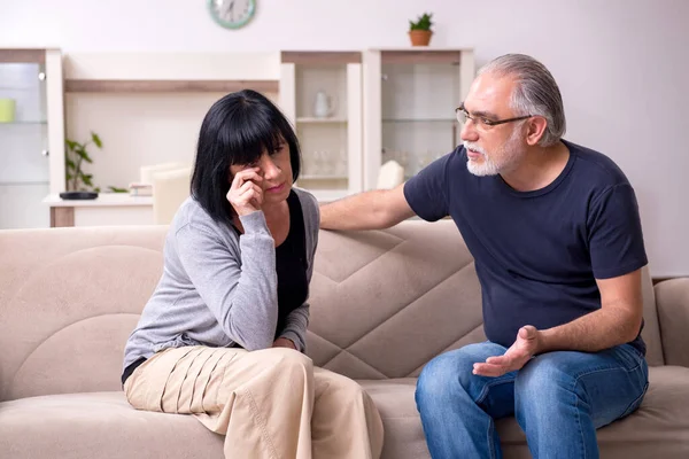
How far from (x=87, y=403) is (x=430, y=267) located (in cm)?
96

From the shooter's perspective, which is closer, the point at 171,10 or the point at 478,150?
the point at 478,150

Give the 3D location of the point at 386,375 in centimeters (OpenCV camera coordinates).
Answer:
(11, 39, 244)

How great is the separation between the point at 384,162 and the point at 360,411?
4.14 m

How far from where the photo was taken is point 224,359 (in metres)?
1.85

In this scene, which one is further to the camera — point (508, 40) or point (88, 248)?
point (508, 40)

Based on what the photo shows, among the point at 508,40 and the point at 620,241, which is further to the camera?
the point at 508,40

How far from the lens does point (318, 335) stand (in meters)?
2.42

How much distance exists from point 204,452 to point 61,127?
4.17 meters

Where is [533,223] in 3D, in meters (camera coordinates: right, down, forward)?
(0.42, -0.01, 2.03)

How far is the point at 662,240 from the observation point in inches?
257

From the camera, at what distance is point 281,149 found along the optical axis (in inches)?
77.0

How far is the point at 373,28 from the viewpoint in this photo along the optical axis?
20.3 feet

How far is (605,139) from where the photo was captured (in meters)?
6.46

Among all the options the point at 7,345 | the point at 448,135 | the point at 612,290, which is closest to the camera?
the point at 612,290

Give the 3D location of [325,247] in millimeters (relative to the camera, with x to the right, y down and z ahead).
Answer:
(-51, 48, 2469)

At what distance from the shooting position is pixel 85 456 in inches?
73.4

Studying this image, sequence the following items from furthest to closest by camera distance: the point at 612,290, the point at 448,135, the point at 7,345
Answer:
the point at 448,135 > the point at 7,345 > the point at 612,290

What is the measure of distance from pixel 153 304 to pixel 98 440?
1.04 ft

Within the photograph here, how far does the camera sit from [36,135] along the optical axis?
566 centimetres

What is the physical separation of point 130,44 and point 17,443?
4.52 metres

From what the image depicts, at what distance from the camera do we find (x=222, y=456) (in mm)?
1870

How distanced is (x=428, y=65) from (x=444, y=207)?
3816 millimetres
